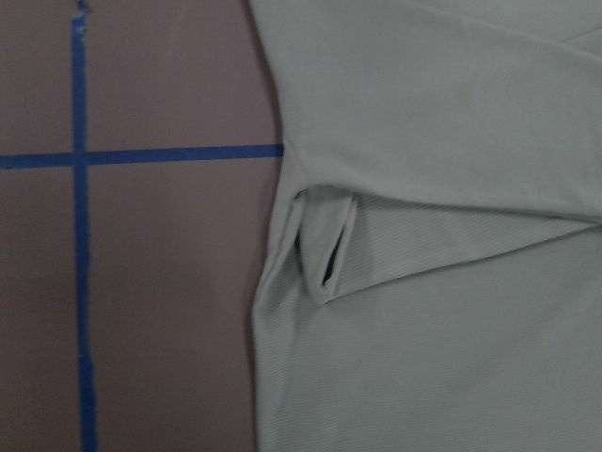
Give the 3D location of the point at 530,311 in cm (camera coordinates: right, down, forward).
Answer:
(17.0, 6.1, 32.5)

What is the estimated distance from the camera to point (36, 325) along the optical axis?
0.285 m

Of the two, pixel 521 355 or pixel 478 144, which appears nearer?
pixel 521 355

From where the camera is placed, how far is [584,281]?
1.098 feet

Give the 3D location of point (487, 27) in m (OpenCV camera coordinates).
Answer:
(0.158, -0.170, 0.370)

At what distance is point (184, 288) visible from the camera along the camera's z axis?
301mm

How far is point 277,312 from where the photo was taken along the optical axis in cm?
29.9

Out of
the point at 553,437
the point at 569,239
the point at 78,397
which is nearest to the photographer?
the point at 78,397

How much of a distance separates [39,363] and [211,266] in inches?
4.88

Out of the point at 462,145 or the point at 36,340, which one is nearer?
the point at 36,340

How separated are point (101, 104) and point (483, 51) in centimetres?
30.6

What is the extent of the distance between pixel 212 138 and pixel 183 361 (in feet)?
0.519

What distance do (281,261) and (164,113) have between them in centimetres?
14.0

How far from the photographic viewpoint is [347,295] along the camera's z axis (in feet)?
1.016

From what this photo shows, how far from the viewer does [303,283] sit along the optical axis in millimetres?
308

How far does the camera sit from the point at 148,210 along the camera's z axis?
307 mm

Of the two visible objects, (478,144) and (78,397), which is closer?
(78,397)

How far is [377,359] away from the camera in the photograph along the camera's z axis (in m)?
0.305

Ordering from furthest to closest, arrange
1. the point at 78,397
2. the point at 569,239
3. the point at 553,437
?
the point at 569,239 → the point at 553,437 → the point at 78,397

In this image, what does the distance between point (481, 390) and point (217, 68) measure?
1.002 feet

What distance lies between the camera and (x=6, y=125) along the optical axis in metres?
0.306

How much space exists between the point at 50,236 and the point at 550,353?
365mm

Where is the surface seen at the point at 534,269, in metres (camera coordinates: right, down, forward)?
(0.177, 0.031, 0.332)
